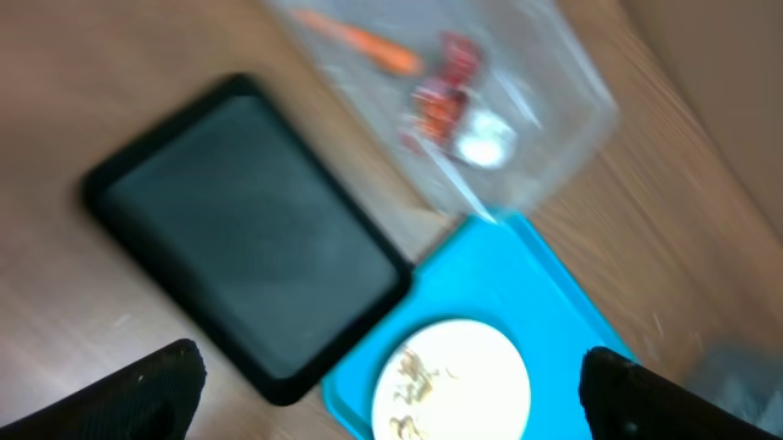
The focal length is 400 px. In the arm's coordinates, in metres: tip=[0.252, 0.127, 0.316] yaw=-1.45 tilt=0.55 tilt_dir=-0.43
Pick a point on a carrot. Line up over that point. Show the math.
Carrot: pixel (393, 56)
Spot straight below the gripper: (293, 253)
Error right in the image ≈ 0.092 m
Error up in the image ≈ 0.198 m
Image right, in the arm's axes = (cos(yaw), sin(yaw)) = (cos(-1.45), sin(-1.45)) = (0.121, -0.993)
Image up, in the arm's axes = (-sin(yaw), cos(yaw)) = (0.993, 0.121)
Move = error right · image right + error up · image up = 0.092 · (0.121, -0.993) + 0.198 · (0.993, 0.121) = (0.208, -0.067) m
Goal = tip + move = (0.252, 0.127) + (0.208, -0.067) = (0.460, 0.060) m
Length of the move = √(0.208² + (-0.067)²) = 0.219 m
Lined up already (within 0.02 m)? 0.219 ≥ 0.02, so no
